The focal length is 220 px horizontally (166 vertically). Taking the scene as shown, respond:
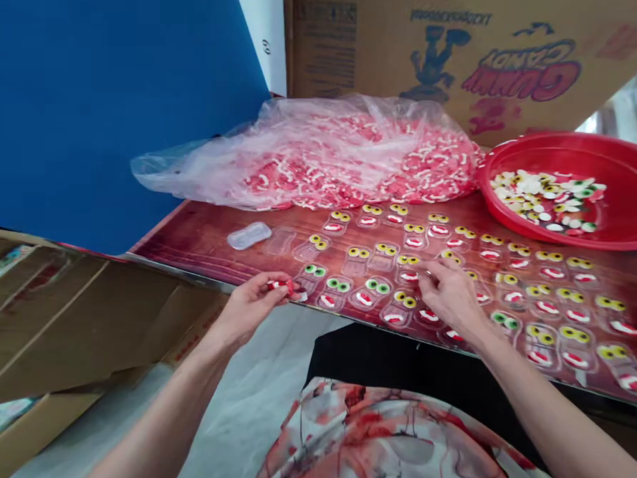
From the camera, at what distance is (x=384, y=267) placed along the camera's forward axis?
15.17 inches

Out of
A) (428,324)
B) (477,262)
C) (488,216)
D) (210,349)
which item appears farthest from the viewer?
(488,216)

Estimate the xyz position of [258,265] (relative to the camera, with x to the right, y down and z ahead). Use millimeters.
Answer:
(-107, 66, 431)

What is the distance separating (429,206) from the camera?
0.44 metres

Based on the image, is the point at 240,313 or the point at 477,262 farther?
the point at 477,262

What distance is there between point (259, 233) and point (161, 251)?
0.20m

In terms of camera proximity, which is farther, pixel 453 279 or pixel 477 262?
pixel 477 262

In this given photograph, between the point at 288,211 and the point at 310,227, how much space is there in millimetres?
72

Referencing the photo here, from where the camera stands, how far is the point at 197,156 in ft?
1.16

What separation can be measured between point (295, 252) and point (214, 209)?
231mm

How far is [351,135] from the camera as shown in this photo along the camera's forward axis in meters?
0.46

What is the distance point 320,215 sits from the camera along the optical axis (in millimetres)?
468

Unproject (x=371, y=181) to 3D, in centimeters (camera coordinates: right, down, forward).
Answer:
(10.6, -14.7, 42.8)

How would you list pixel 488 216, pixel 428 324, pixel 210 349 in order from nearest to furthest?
pixel 210 349
pixel 428 324
pixel 488 216

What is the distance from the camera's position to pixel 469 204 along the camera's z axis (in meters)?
0.44

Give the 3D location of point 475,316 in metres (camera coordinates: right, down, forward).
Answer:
(0.187, 0.123, 0.244)

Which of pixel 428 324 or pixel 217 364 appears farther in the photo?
pixel 428 324

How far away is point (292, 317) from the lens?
3.048 feet

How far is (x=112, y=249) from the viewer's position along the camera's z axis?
736mm

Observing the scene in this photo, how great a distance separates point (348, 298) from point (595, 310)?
0.39 m

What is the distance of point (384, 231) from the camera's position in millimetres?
428

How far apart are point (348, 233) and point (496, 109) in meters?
0.46

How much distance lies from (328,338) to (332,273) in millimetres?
164
